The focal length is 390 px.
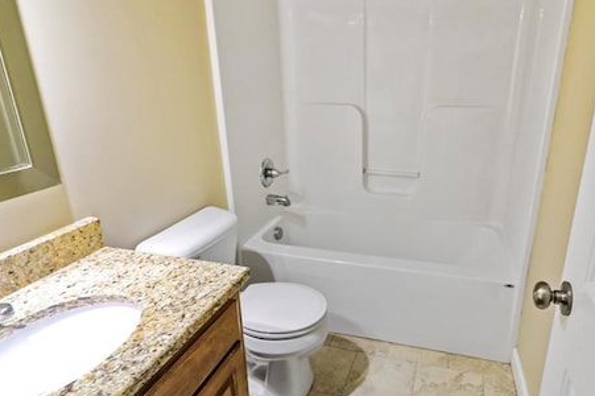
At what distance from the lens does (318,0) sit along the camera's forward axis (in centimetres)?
236

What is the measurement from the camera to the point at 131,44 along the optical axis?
4.74 feet

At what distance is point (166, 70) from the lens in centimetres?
162

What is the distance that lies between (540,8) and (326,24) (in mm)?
1195

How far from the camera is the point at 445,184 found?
2423 millimetres

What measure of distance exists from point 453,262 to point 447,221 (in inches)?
10.7

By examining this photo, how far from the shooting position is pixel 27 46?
44.4 inches

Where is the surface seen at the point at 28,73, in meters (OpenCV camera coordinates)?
(-0.71, -0.34, 1.14)

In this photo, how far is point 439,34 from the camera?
2.18 metres

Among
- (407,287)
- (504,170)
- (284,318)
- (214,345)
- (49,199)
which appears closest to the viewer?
(214,345)

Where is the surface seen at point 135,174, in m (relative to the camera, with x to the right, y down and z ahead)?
(-0.59, -0.09, 1.51)

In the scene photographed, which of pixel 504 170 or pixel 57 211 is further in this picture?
pixel 504 170

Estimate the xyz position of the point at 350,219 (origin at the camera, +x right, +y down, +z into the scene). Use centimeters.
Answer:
(39, 15, 270)

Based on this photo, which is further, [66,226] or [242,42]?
[242,42]

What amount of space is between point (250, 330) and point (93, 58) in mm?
1105

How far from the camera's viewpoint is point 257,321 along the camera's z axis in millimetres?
1603

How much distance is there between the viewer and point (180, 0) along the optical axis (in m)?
1.65

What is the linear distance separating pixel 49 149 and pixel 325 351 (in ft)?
4.96

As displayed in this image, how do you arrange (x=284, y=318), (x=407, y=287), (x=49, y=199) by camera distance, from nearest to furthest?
(x=49, y=199) < (x=284, y=318) < (x=407, y=287)

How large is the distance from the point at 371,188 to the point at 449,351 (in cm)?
116

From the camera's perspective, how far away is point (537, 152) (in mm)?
1631

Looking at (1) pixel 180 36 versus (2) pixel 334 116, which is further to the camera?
(2) pixel 334 116

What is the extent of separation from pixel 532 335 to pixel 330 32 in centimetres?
200
